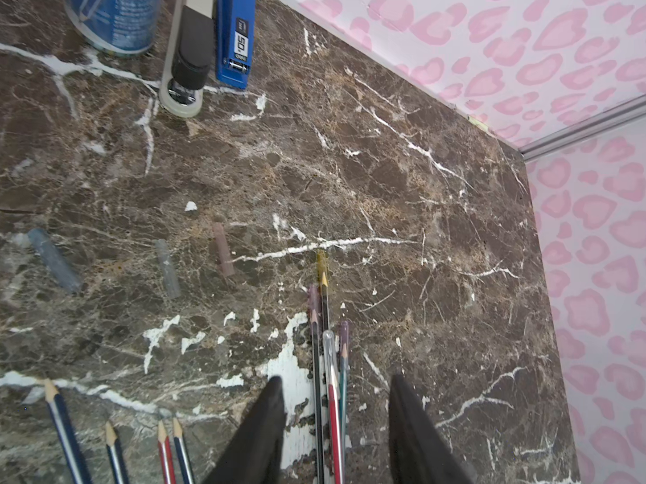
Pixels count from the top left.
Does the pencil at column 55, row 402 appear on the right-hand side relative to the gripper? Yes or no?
No.
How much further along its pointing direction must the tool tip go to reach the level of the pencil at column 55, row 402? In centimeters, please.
6 centimeters.
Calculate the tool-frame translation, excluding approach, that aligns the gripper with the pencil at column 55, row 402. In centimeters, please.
18 centimeters left and 10 centimeters down.
